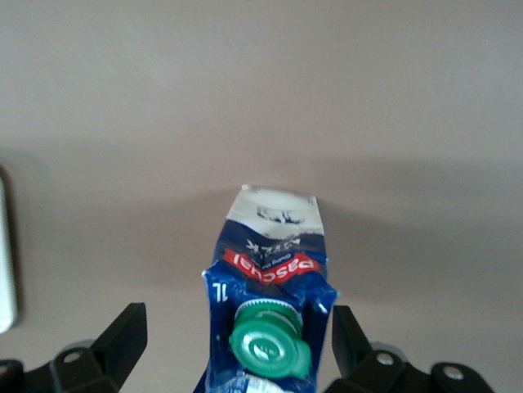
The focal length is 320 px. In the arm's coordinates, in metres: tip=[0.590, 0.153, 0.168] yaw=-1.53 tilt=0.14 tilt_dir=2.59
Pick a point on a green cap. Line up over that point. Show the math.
Green cap: pixel (265, 341)
Where the gripper would land: (242, 313)
Error right in the picture: about 0.013 m
Error up in the picture: about 0.004 m
Picture right, in the arm's axes = (cos(yaw), sin(yaw)) = (cos(-1.53), sin(-1.53)) = (0.041, -0.999)
Picture up, in the arm's axes = (-sin(yaw), cos(yaw)) = (0.999, 0.041)
Move = error right * picture right + error up * picture up = 0.013 * (0.041, -0.999) + 0.004 * (0.999, 0.041) = (0.005, -0.013) m
Goal = tip + move = (0.590, 0.153) + (0.005, -0.013) = (0.595, 0.140) m
Length of the move = sqrt(0.005^2 + (-0.013)^2) = 0.014 m
Already lined up (within 0.02 m)? 0.014 < 0.02, so yes
